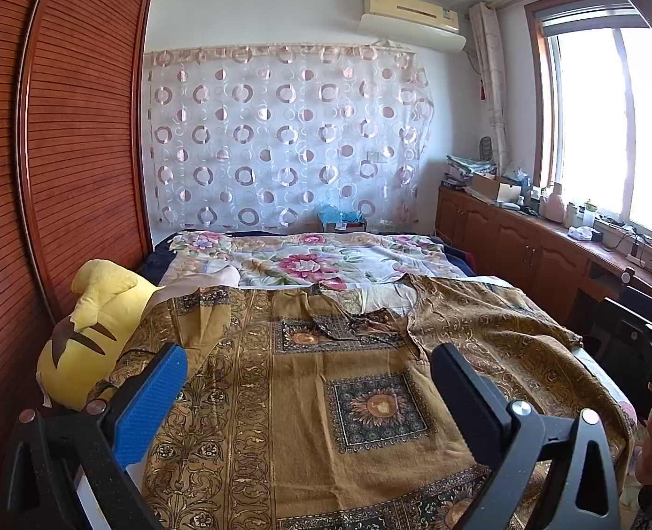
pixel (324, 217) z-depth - 2.113 m.
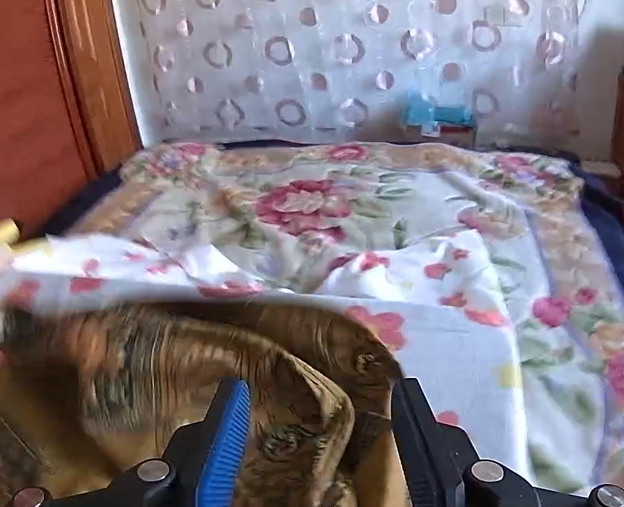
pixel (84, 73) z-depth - 1.216 m.
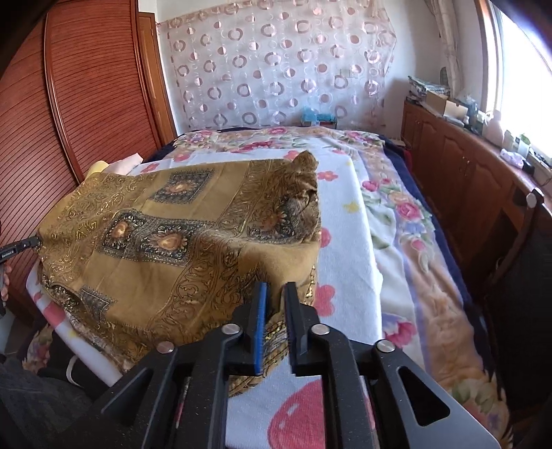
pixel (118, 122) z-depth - 0.881 m.
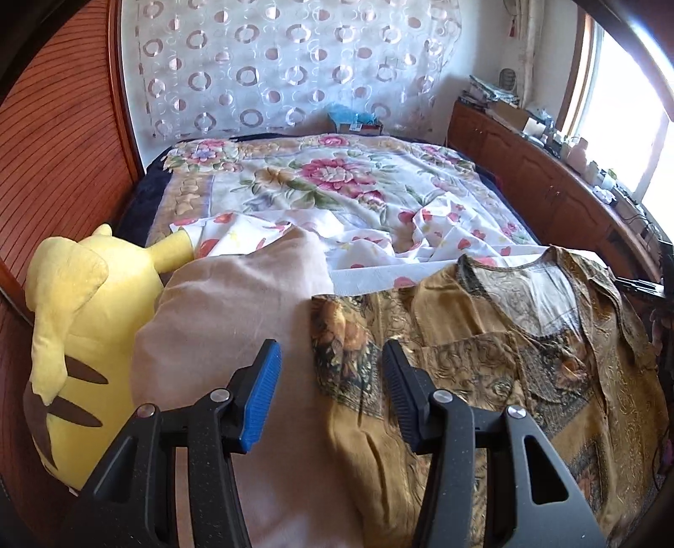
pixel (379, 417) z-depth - 0.119 m.
